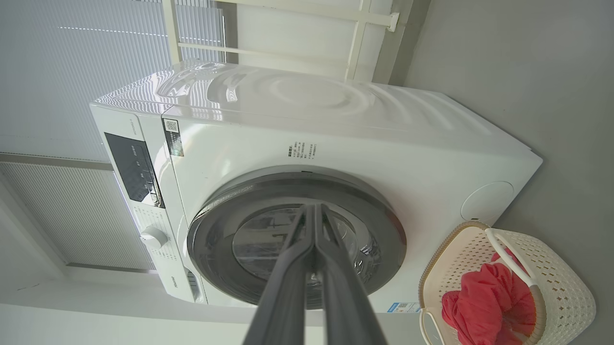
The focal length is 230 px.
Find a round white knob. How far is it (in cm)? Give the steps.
Position in the image: (154, 238)
Opposite edges: (145, 229), (162, 246)
Apparent size = √((162 − 145)² + (246 − 229)²) = 24 px
Real size ≈ 5.2 cm
Depth = focal length × real size / apparent size = 230 × 5.2 / 24 = 49.8 cm
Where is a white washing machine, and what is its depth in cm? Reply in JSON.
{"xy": [242, 142], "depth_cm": 39.1}
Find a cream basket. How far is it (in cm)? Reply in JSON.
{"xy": [566, 309], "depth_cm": 30.5}
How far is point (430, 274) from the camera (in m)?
0.565
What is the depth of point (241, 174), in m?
0.422
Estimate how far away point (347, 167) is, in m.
0.418
